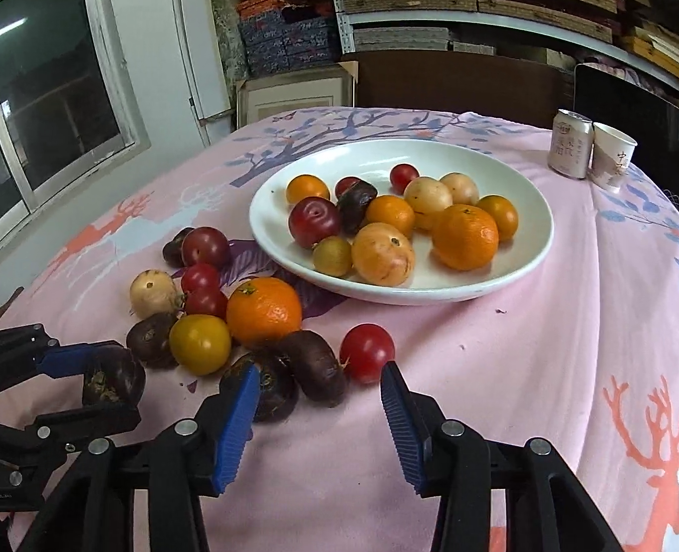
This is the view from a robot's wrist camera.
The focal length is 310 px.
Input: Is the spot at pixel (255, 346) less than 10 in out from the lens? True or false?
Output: True
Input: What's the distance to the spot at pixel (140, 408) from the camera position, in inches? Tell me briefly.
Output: 6.0 in or so.
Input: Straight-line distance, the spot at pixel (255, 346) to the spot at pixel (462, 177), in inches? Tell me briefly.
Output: roughly 8.1 in
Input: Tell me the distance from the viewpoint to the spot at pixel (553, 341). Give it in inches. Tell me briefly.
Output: It's about 6.1 in away.
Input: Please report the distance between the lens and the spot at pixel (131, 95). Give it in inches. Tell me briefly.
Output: The depth is 37.3 in.
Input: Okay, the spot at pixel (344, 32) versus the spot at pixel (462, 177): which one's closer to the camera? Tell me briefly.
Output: Pretty sure it's the spot at pixel (462, 177).
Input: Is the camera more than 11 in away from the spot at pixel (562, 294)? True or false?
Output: False
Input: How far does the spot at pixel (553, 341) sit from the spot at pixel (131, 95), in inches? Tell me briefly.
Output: Roughly 60.7 in in a straight line.
